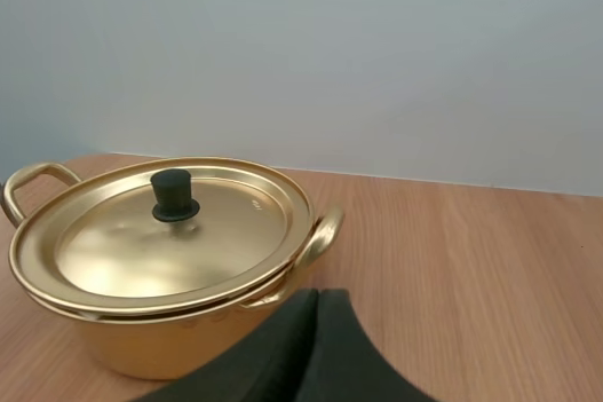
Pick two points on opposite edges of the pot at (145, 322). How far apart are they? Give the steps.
Physical span ≈ 15.0 cm
Opposite edges: (13, 275), (313, 263)
Span in the image = √((313 - 13)² + (275 - 263)²) = 300 px
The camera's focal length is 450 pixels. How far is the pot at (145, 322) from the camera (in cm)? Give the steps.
Depth = focal length · physical span / span in the image = 450 · 15.0 / 300 = 22.5 cm
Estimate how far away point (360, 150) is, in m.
0.489
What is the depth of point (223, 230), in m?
0.270
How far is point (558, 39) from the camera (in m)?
0.420
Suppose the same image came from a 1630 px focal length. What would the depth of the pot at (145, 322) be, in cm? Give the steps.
Depth = focal length · physical span / span in the image = 1630 · 15.0 / 300 = 81.5 cm
